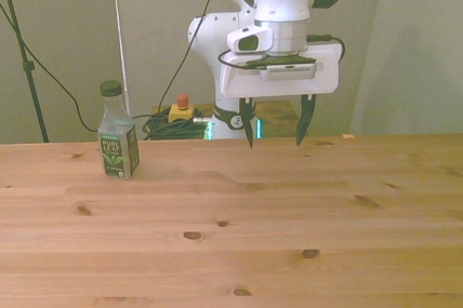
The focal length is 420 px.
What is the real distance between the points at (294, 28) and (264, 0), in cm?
6.3
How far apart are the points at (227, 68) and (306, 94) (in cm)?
14.7
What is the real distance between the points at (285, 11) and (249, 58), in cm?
8.7
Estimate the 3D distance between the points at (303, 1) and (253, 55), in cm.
10.4
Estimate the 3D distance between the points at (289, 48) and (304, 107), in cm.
12.1
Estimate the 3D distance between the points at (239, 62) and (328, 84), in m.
0.157
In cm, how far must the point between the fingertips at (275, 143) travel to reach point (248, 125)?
6.7
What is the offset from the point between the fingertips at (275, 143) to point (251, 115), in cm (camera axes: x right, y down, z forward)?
-5.0, -4.7, -3.6
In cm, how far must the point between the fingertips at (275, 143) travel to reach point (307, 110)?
8.1
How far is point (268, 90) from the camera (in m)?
0.702
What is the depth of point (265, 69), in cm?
68.9
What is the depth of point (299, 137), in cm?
75.1
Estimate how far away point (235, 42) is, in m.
0.655
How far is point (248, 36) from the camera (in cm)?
65.5
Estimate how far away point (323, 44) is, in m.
0.682
